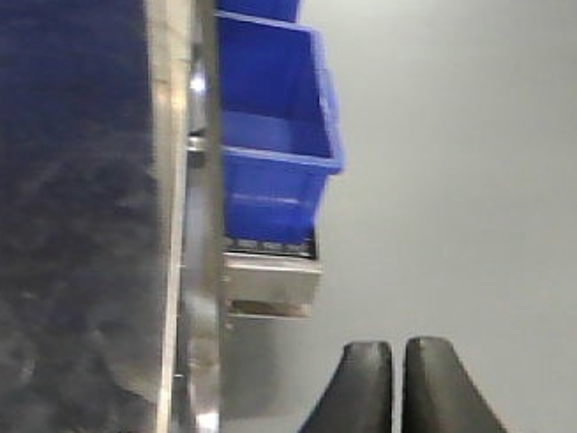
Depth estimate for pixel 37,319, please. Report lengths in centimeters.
Approximately 44.8 centimeters
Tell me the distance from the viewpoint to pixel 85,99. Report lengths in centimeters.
Approximately 58.0 centimeters
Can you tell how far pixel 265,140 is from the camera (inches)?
Approximately 57.7 inches
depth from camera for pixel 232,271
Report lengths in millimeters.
Approximately 1233 millimeters
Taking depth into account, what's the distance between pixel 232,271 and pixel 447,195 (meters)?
Approximately 0.628 meters
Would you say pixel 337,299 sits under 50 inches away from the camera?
Nope
